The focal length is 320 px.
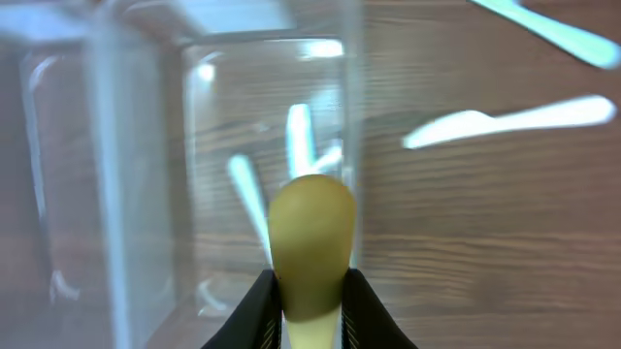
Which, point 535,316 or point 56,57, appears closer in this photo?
point 535,316

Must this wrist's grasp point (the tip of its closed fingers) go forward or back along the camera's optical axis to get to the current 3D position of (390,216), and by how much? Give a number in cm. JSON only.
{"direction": "forward", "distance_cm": 21.7}

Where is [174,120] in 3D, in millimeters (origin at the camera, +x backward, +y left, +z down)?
(-332, 141, -56)

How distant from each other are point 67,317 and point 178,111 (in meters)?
0.290

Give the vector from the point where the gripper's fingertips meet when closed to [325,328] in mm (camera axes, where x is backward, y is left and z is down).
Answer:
(0, -6, 12)

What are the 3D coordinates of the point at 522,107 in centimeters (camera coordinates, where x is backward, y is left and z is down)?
(-28.3, -19.5, -6.0)

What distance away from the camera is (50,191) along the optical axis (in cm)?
36.3

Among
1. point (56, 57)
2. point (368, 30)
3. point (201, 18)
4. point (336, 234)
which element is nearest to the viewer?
point (336, 234)

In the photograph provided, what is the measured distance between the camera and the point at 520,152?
288 millimetres

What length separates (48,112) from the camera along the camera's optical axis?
1.156ft

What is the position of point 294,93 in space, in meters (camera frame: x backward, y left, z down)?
(-0.313, 0.013, -0.079)

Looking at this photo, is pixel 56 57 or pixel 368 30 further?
pixel 56 57

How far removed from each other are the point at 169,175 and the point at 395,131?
0.241 meters

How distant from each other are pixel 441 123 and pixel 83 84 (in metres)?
0.378

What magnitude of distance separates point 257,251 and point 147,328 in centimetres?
16.6

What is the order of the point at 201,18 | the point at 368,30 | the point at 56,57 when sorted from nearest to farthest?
the point at 201,18 → the point at 368,30 → the point at 56,57

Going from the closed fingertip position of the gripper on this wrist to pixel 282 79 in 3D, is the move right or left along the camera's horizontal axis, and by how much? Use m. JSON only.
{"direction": "left", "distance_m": 0.024}

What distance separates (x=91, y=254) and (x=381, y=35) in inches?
15.69

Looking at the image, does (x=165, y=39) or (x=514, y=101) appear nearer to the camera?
(x=514, y=101)

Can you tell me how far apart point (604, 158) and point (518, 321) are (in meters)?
0.170

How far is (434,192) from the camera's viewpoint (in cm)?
30.3

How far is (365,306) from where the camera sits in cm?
6.9

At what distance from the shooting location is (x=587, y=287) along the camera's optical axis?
0.291m

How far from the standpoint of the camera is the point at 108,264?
362 mm

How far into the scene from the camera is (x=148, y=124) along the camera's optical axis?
0.337 meters

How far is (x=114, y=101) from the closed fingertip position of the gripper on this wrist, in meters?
0.225

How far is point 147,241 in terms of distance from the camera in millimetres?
352
